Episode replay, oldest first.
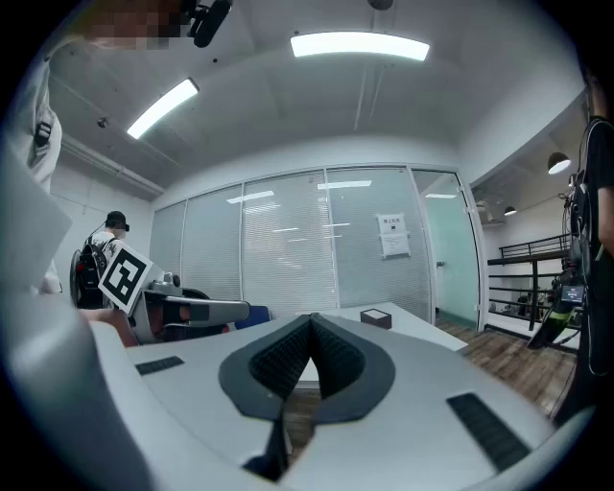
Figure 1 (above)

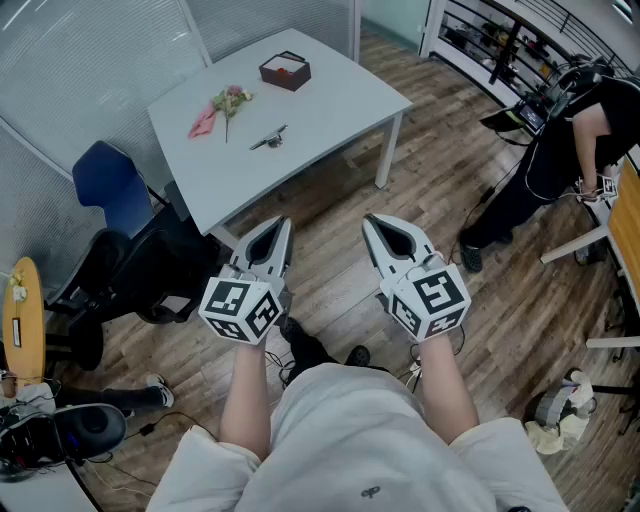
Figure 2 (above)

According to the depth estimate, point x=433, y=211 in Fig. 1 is 5.2 feet from the camera.
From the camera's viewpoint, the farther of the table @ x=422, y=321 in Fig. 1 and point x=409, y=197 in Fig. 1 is point x=409, y=197 in Fig. 1.
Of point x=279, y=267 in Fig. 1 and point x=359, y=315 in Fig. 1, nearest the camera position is point x=359, y=315 in Fig. 1.
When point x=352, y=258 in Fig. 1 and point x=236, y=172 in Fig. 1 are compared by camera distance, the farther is point x=236, y=172 in Fig. 1.
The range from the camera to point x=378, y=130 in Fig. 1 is 5.8 feet.
